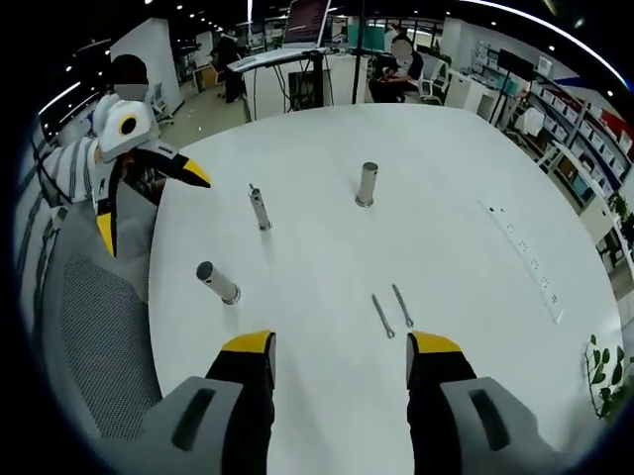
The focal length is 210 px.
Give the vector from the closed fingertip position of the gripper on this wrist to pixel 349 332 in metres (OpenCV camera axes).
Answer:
(0.015, 0.030, 0.075)

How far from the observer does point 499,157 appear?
434mm

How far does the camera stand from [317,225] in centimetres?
27.5

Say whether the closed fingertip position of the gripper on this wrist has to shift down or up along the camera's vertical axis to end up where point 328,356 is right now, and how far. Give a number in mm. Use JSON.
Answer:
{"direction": "down", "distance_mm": 51}

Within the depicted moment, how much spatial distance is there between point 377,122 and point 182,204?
1.567 feet

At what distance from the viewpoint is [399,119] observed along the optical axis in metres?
0.487

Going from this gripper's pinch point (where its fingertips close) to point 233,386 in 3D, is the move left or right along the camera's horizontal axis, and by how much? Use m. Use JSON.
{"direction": "left", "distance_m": 0.039}

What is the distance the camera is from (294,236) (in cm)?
26.5

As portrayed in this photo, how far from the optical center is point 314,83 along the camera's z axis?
642 millimetres

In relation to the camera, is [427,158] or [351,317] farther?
[427,158]

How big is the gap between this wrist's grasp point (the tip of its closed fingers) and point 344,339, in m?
0.080

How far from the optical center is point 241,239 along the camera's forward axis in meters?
0.260

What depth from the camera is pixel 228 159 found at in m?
0.366

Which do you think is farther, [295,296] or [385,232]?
[385,232]

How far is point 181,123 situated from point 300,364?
3975mm

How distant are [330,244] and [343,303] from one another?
0.075 meters

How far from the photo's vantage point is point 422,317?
0.681 ft

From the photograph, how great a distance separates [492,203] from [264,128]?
1.741 ft

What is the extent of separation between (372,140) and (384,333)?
1.235 ft

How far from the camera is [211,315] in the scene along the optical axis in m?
0.203

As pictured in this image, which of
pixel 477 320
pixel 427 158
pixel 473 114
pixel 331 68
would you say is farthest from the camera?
pixel 331 68

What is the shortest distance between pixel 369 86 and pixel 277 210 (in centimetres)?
222.6

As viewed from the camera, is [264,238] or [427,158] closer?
[264,238]

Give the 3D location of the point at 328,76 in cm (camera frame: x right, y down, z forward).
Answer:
(-2.1, -152.2, 149.0)

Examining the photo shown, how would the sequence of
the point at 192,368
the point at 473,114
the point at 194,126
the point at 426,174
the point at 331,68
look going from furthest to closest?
the point at 194,126 > the point at 331,68 > the point at 473,114 > the point at 426,174 > the point at 192,368

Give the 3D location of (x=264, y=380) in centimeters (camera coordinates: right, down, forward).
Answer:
(-2.6, 5.5, 6.7)

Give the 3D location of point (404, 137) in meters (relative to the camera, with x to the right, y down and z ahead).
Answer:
(0.172, -0.245, 0.424)
